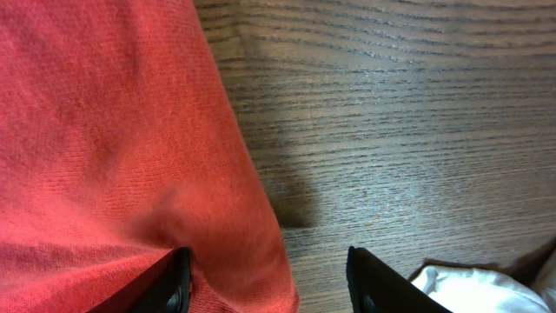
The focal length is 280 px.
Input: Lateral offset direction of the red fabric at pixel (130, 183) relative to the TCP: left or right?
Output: left
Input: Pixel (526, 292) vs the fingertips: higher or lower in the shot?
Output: lower
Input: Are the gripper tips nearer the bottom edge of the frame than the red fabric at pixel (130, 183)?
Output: yes
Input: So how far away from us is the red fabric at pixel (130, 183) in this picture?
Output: 8.4cm
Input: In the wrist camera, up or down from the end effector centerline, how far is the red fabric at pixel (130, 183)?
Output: up: 2.9cm
